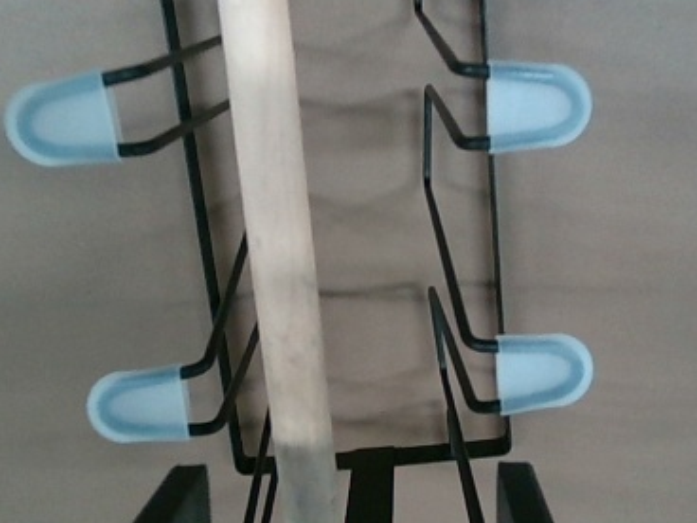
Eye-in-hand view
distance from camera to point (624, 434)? 35 centimetres
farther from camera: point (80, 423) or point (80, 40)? point (80, 423)
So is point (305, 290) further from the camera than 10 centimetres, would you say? yes
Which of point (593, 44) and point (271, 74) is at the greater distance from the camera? point (593, 44)
